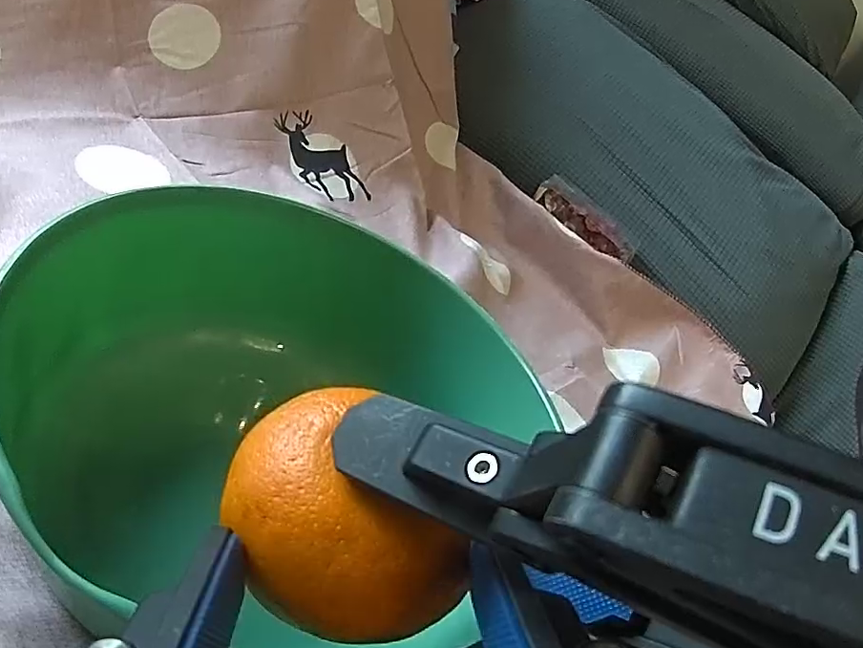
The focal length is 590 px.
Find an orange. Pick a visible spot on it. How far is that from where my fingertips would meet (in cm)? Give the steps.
Where the fingertips would meet: at (366, 548), depth ~ 13.1 cm
Orange: at (352, 565), depth ~ 10.7 cm
Ahead = object depth - fingertip depth = 10.7 - 13.1 = -2.4 cm
Right of the fingertips ~ -0.3 cm
Down from the fingertips ~ -0.3 cm
Straight-line distance = sqrt(ahead**2 + right**2 + down**2) = sqrt((-2.4)**2 + (-0.3)**2 + (-0.3)**2) = 2.4 cm
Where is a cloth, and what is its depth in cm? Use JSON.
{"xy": [81, 13], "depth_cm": 35.7}
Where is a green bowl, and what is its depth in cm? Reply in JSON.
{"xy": [151, 324], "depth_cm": 23.1}
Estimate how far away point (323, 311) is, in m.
0.26
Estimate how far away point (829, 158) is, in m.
0.57
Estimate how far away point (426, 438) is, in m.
0.10
